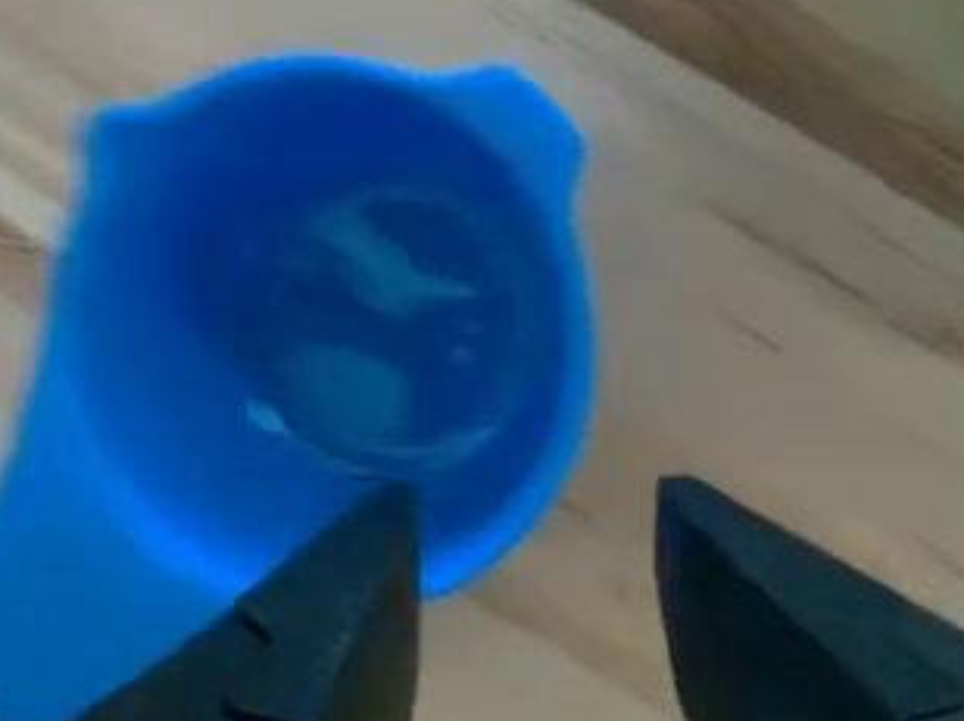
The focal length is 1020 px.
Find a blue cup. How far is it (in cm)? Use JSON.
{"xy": [319, 323], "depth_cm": 17.3}
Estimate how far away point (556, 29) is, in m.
0.170
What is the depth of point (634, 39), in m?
0.167
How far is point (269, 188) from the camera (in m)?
0.158
